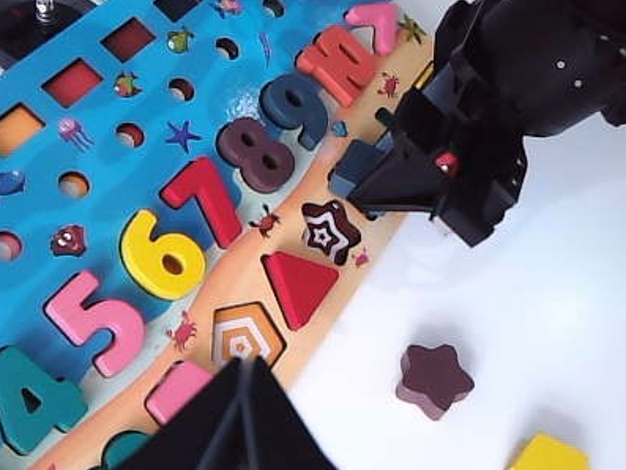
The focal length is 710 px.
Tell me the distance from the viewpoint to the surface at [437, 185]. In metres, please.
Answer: Depth: 0.277 metres.
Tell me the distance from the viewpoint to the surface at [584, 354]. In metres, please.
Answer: Depth: 0.350 metres.
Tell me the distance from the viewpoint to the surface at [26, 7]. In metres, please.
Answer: Depth: 0.341 metres.
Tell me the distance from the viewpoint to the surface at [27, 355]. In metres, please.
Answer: Depth: 0.252 metres.
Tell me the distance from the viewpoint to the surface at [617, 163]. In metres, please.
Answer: Depth: 0.432 metres.
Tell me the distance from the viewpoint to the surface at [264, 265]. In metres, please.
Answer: Depth: 0.315 metres.
